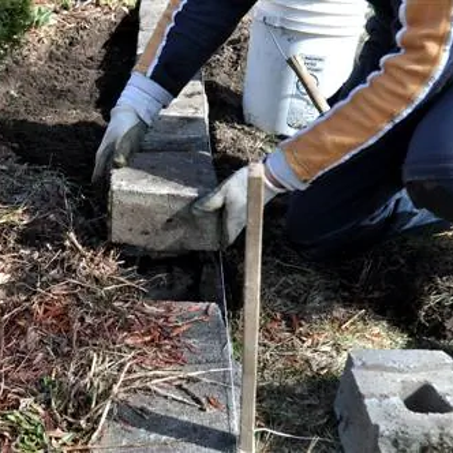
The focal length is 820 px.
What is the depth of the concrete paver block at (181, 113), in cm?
302.0
